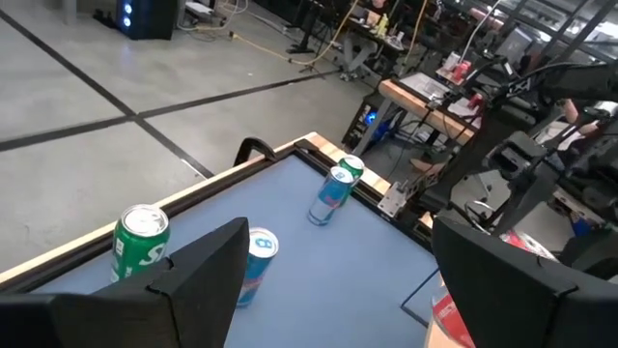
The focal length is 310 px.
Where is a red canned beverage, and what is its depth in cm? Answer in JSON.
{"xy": [447, 317], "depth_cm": 31.8}
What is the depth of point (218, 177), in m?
0.666
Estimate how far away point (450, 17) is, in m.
3.778
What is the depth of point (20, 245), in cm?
116.3
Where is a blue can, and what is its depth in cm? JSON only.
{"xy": [335, 189], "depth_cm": 65.7}
